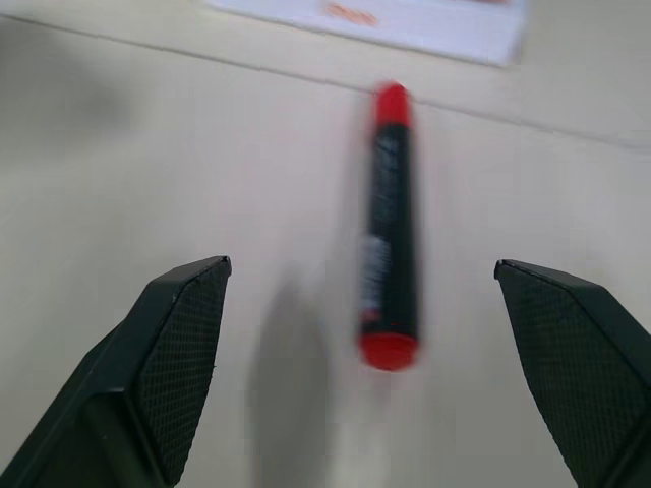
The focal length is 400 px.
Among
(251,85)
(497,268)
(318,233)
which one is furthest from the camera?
(251,85)

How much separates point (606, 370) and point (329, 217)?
4.15 inches

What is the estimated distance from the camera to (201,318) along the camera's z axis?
0.08 meters

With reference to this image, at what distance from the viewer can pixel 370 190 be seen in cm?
15.0

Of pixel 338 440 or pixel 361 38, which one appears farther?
pixel 361 38

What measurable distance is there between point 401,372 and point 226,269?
6.1cm

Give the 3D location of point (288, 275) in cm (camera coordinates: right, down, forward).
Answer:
(-1.1, 1.1, 13.8)

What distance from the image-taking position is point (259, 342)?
123mm

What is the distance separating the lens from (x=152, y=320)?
6.5 cm

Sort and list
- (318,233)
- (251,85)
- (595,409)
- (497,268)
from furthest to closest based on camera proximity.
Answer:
(251,85) → (318,233) → (497,268) → (595,409)

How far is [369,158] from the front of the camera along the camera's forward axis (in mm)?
174

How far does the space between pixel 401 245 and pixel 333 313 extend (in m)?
0.03

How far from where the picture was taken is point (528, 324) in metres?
0.09

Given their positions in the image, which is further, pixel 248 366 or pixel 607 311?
pixel 248 366

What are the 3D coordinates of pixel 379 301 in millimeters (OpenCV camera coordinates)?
(17, 17, 120)

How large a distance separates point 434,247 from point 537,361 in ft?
0.23

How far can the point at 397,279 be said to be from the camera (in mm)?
123

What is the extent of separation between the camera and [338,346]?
125 millimetres

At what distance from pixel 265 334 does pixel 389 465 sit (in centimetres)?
5.0

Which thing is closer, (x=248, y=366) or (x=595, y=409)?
(x=595, y=409)

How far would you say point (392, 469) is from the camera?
10.5cm

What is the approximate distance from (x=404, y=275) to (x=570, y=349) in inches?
2.25

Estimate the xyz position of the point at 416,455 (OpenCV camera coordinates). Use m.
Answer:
(0.025, 0.057, 0.107)
